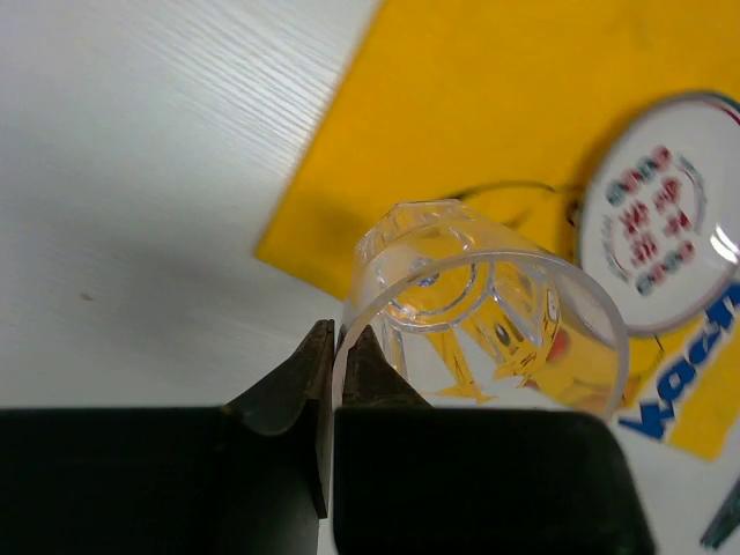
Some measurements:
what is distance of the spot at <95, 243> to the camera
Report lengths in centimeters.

26 cm

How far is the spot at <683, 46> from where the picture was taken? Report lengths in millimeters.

344 mm

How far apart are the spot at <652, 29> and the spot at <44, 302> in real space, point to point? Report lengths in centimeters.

45 cm

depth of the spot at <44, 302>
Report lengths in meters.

0.26 m

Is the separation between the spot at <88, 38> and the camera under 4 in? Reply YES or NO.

NO

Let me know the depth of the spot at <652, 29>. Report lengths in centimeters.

33 cm

